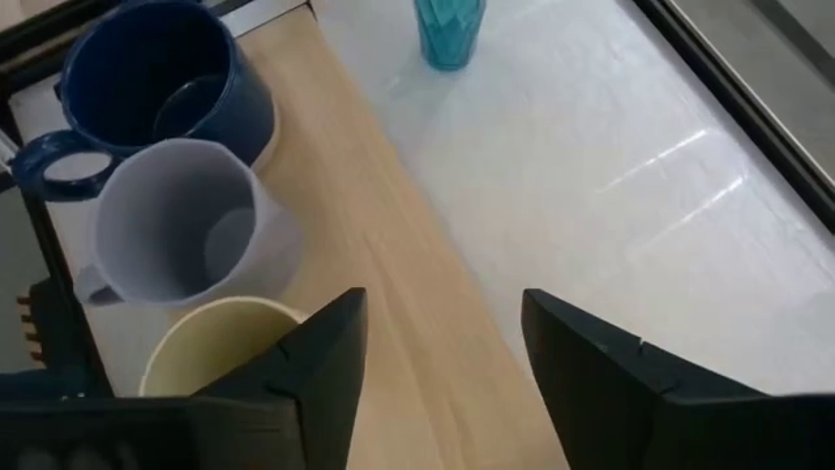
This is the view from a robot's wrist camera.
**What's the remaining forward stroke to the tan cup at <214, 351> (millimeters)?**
61

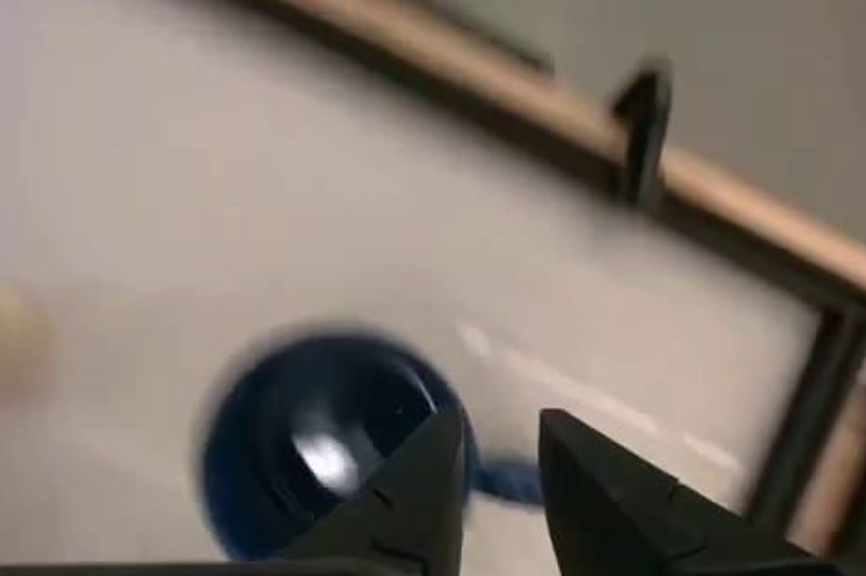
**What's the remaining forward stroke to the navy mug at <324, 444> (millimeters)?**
131

